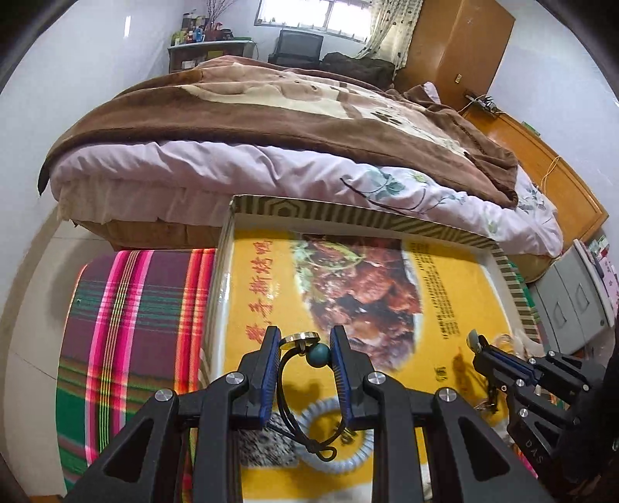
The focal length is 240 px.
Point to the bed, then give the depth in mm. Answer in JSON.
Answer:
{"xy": [232, 162], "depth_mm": 373}

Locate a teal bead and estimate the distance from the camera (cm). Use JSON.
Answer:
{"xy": [320, 353], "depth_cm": 11.2}

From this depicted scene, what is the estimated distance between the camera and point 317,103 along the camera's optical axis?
2.125 ft

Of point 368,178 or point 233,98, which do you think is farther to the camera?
point 233,98

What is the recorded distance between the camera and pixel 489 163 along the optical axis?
2.573 ft

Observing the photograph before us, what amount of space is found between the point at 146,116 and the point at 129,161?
15.3 centimetres

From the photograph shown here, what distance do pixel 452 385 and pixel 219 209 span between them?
455mm

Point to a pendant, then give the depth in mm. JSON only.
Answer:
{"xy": [300, 338], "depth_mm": 114}

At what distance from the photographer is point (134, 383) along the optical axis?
0.116 metres

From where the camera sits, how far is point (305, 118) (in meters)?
0.536

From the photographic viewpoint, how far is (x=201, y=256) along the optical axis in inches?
7.32

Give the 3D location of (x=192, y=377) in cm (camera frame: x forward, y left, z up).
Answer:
(13.1, 7.5, -7.0)

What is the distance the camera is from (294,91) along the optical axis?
0.664 meters

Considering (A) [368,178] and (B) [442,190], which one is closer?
(A) [368,178]

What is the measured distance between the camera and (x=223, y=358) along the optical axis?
0.142 metres

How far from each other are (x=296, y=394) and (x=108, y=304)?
16.1 cm

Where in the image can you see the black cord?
(285,386)

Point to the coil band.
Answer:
(340, 437)

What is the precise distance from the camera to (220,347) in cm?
14.4

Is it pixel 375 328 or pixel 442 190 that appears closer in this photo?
pixel 375 328

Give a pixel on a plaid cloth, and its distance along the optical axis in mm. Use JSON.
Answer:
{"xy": [127, 329], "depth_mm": 135}

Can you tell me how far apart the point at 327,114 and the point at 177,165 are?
472mm

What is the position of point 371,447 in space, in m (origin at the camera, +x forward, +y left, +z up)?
(0.117, -0.041, -0.112)
